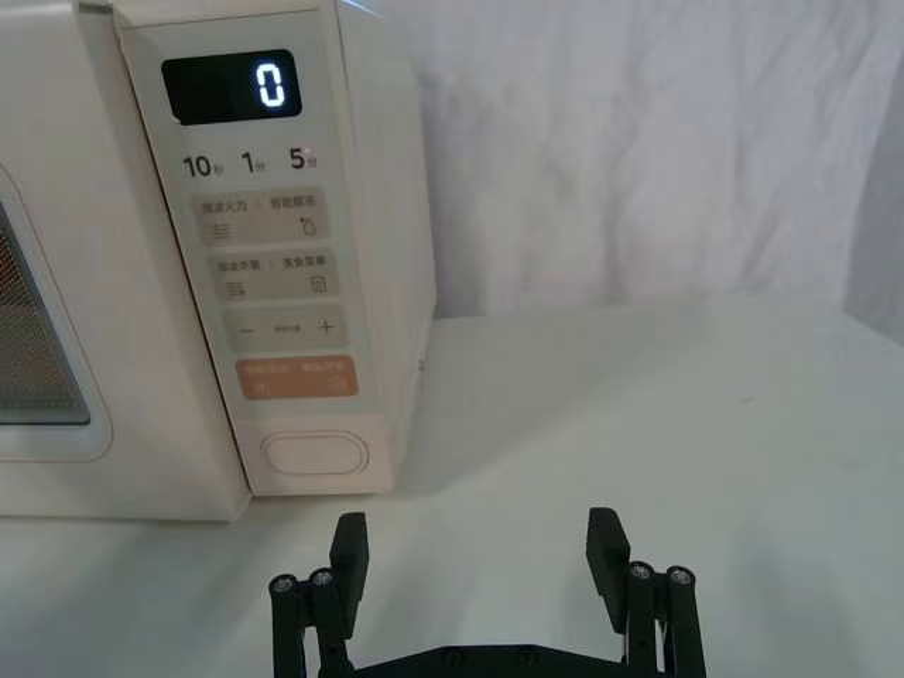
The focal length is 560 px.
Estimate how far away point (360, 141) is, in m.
0.237
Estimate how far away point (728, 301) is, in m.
0.533
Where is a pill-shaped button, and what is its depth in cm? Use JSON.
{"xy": [319, 454], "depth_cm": 29.0}
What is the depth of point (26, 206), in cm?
23.7
